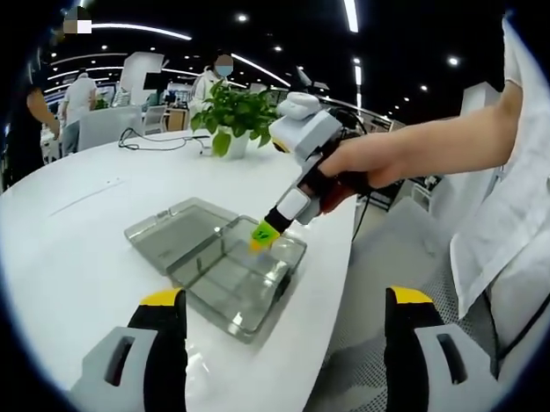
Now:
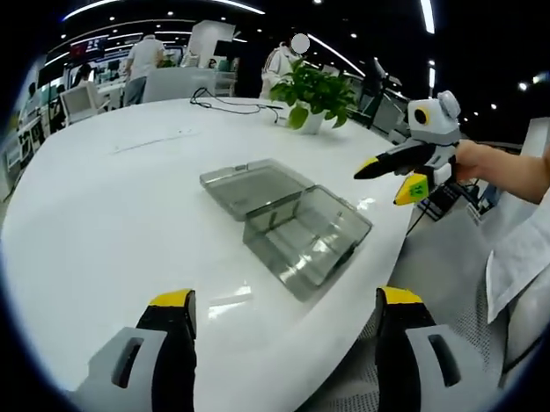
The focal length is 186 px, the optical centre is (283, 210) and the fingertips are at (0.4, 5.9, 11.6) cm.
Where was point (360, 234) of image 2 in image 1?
[295, 257]
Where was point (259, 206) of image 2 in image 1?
[180, 255]
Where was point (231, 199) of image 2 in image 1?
[156, 252]
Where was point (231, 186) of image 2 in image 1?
[156, 236]
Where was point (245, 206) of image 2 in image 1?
[170, 256]
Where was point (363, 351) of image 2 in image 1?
[333, 372]
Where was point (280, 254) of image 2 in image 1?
[215, 299]
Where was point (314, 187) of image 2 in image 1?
[238, 219]
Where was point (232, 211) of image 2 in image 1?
[158, 265]
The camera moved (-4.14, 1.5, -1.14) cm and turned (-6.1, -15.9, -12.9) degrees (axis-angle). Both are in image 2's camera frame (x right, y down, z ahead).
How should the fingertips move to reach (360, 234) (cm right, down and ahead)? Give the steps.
In image 1: (295, 257)
Lens distortion: too large to triangulate
Depth: about 27.4 cm
Right of the camera: about 12.1 cm
Down from the camera: about 3.8 cm
Offset = (right, down, depth) - fingertips = (12.1, 3.8, 27.4) - (0.4, 5.9, 11.6) = (11.7, -2.1, 15.8) cm
Between the fingers? no
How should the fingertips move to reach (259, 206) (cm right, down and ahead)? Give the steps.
In image 1: (180, 255)
Lens distortion: too large to triangulate
Depth: about 25.7 cm
Right of the camera = (x - centre x) * depth / focal length = (259 - 283) * 25.7 / 186 = -3.3 cm
Down from the camera = (y - centre y) * depth / focal length = (206 - 210) * 25.7 / 186 = -0.6 cm
Offset = (right, down, depth) - fingertips = (-3.3, -0.6, 25.7) - (0.4, 5.9, 11.6) = (-3.7, -6.5, 14.1) cm
Between the fingers? no
